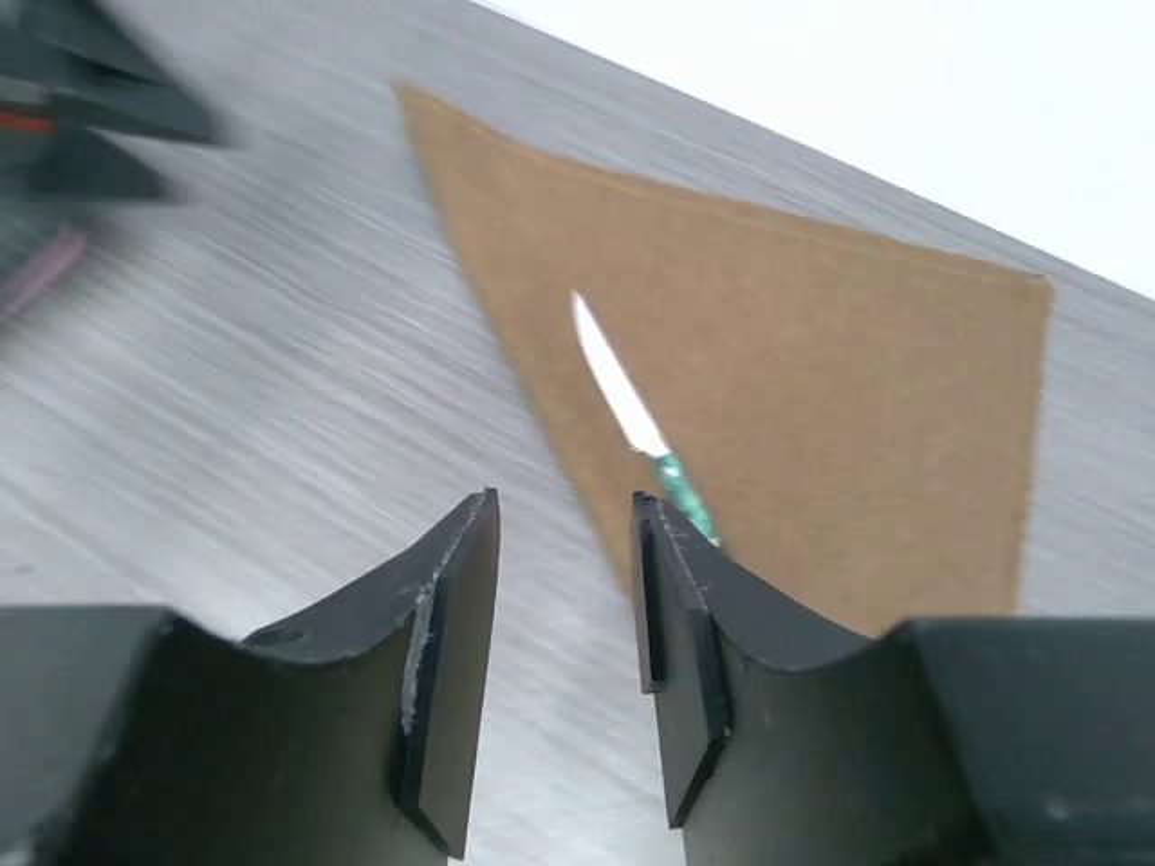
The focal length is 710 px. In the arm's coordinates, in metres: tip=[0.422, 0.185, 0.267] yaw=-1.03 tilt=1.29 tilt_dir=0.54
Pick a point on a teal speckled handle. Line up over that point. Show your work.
Teal speckled handle: at (672, 473)
Going straight down, the gripper lands at: (575, 652)
Gap right in the image ≈ 0.054 m
Gap up in the image ≈ 0.098 m
Image right, in the arm's axes = (cos(yaw), sin(yaw)) = (cos(-1.03), sin(-1.03)) = (0.515, -0.857)
Image up, in the arm's axes = (-sin(yaw), cos(yaw)) = (0.857, 0.515)
Move = gap right · image right + gap up · image up = 0.054 · (0.515, -0.857) + 0.098 · (0.857, 0.515) = (0.112, 0.004) m
New position = tip + move = (0.422, 0.185) + (0.112, 0.004) = (0.534, 0.189) m
Length of the move = √(0.112² + 0.004²) = 0.112 m
Lined up before the move (within 0.02 m)? 0.112 ≥ 0.02, so no
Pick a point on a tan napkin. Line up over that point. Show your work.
Tan napkin: at (840, 377)
Going straight down, the gripper lands at: (575, 652)
Gap right in the image ≈ 0.159 m
Gap up in the image ≈ 0.160 m
Image right, in the arm's axes = (cos(yaw), sin(yaw)) = (cos(-1.03), sin(-1.03)) = (0.515, -0.857)
Image up, in the arm's axes = (-sin(yaw), cos(yaw)) = (0.857, 0.515)
Move = gap right · image right + gap up · image up = 0.159 · (0.515, -0.857) + 0.160 · (0.857, 0.515) = (0.219, -0.054) m
New position = tip + move = (0.422, 0.185) + (0.219, -0.054) = (0.641, 0.131) m
Length of the move = √(0.219² + (-0.054)²) = 0.226 m
Lined up before the move (within 0.02 m)? 0.226 ≥ 0.02, so no
